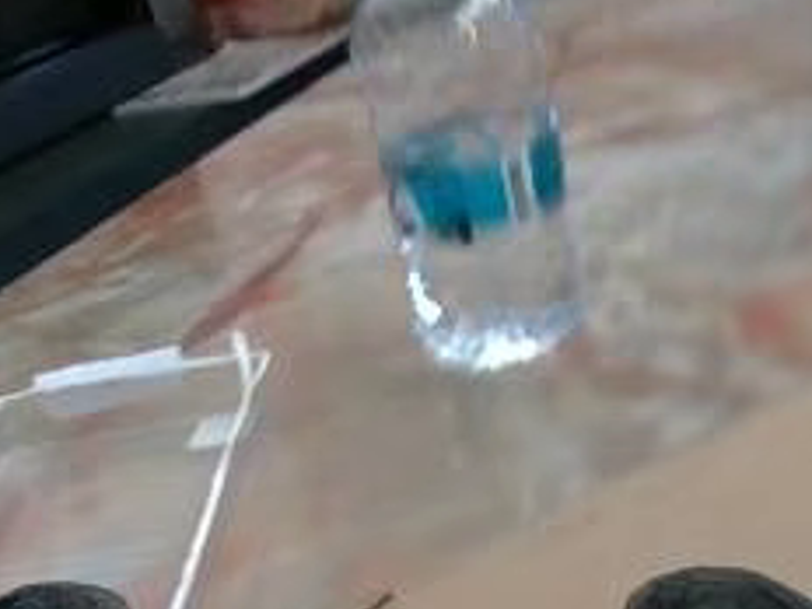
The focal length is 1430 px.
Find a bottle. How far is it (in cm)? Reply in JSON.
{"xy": [449, 54], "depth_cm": 38.5}
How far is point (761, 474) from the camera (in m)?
0.304
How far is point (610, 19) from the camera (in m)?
0.792
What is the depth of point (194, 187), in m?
0.728
